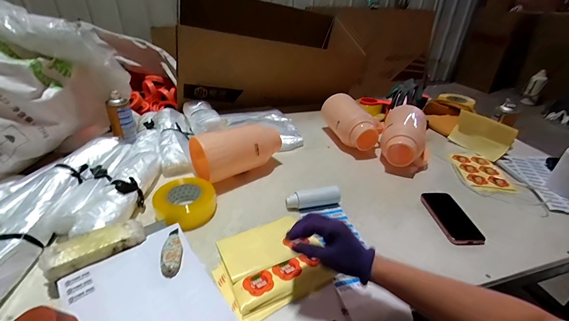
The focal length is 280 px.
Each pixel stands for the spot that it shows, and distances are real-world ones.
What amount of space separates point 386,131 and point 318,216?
53.1cm

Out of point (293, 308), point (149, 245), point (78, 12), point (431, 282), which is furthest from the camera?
point (78, 12)

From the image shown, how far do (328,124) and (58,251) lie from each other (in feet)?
2.78

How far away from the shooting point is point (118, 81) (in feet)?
2.82

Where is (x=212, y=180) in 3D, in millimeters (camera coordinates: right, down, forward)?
(-183, 52, 714)

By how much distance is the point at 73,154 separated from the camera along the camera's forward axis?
2.483 feet

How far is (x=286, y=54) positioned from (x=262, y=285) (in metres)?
1.05

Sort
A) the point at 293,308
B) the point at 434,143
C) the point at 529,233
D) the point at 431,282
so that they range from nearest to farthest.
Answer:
the point at 431,282 → the point at 293,308 → the point at 529,233 → the point at 434,143

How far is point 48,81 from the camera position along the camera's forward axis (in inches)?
28.71

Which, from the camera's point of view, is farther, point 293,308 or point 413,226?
point 413,226

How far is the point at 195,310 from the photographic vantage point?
446 mm

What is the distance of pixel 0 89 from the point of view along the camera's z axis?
2.117ft

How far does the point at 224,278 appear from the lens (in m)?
0.52

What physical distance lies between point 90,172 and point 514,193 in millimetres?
1144

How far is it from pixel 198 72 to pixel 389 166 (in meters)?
1.11

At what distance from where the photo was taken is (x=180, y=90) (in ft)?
3.82

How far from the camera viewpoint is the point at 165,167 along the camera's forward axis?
78.6 centimetres

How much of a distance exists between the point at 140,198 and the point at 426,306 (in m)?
0.62

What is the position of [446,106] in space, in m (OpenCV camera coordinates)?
(0.641, -0.213, 1.111)

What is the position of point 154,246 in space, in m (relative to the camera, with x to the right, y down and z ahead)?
(-0.251, 0.167, 0.542)

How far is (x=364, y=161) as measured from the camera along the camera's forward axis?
90.7 cm

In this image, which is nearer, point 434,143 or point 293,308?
point 293,308

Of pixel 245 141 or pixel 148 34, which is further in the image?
pixel 148 34
